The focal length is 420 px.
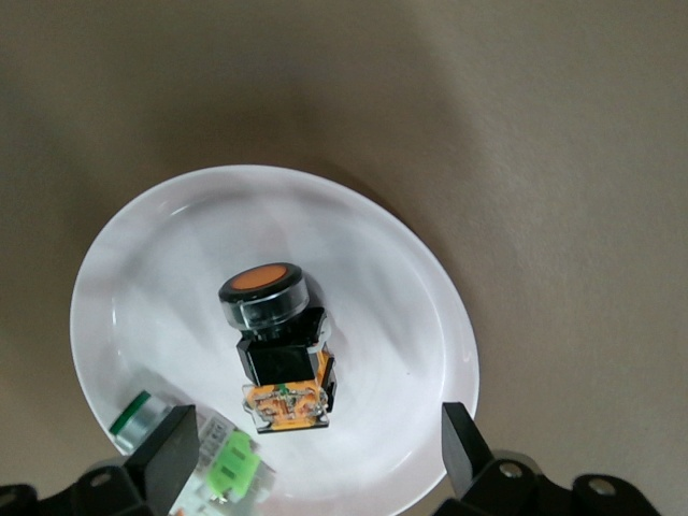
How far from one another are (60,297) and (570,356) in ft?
0.81

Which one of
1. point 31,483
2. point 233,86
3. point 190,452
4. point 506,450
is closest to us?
point 190,452

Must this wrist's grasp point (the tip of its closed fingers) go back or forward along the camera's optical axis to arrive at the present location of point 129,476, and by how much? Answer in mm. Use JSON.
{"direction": "back", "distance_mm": 55}

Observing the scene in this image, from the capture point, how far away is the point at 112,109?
176 mm

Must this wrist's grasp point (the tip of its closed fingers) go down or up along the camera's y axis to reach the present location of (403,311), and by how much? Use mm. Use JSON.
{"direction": "up", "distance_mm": 37}

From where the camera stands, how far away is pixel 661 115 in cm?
15.2

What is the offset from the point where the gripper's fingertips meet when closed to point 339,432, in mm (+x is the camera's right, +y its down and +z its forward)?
(7, 27, 44)

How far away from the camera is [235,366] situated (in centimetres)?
20.4

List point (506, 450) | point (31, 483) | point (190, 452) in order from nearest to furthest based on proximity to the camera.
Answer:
point (190, 452) < point (506, 450) < point (31, 483)

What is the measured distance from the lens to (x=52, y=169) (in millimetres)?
188

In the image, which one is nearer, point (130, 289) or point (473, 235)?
point (473, 235)

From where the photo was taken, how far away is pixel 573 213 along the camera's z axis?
0.17m

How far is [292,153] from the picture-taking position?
0.17 meters

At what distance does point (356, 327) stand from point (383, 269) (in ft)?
0.10

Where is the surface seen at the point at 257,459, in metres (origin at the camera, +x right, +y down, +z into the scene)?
(-0.045, 0.102, 0.210)

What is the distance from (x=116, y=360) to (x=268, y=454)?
0.09m

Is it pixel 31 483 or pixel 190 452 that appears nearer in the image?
pixel 190 452

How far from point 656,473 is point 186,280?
239 mm

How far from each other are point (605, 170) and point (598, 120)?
0.063ft

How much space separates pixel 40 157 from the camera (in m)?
0.19

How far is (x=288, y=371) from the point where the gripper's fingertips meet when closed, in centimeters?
2.0

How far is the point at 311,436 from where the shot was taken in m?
0.21

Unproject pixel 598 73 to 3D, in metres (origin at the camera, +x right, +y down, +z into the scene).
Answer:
(0.092, -0.068, 0.151)

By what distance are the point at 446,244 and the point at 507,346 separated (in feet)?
0.18

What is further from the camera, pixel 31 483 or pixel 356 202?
pixel 31 483

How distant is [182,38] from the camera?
6.48 inches

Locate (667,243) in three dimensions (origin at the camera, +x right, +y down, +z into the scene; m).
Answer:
(0.128, -0.006, 0.165)
